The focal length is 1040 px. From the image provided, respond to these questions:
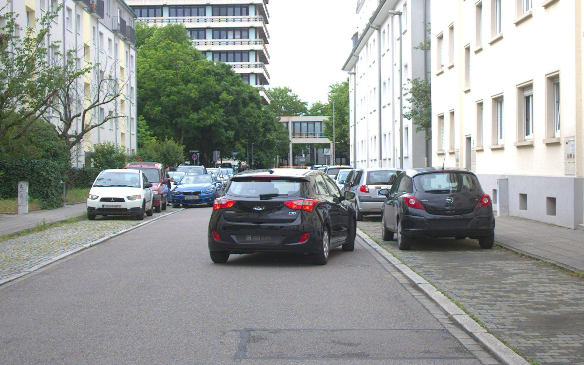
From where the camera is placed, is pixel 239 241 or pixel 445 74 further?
pixel 445 74

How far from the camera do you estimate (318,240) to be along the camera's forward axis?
15.0m

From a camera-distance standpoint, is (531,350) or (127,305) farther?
(127,305)

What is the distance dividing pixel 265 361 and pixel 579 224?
14.5 m

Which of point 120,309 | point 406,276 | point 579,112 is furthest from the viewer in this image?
point 579,112

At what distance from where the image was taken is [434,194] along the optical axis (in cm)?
1832

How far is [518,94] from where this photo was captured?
2717 centimetres

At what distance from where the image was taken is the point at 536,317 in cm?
1034

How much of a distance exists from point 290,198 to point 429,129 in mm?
34787

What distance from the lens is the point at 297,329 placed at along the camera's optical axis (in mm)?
9690

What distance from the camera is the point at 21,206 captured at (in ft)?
104

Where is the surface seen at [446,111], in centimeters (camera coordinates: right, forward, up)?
(617, 4115, 264)

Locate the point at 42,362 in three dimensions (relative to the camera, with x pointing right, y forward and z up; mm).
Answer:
(-1956, 8236, -1439)

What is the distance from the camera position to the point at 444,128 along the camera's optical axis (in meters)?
41.7

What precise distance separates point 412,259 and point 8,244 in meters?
8.91

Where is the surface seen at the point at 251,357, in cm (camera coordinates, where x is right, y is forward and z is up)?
(-31, 818, -139)

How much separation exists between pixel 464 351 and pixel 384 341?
0.74 metres

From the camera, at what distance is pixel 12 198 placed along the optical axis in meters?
35.2

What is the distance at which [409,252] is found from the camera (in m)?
18.0

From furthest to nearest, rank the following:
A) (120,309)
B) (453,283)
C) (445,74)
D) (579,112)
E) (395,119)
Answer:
(395,119)
(445,74)
(579,112)
(453,283)
(120,309)

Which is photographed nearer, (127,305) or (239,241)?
(127,305)

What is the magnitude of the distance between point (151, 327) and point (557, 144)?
15.5 m

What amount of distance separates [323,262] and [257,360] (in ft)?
24.2
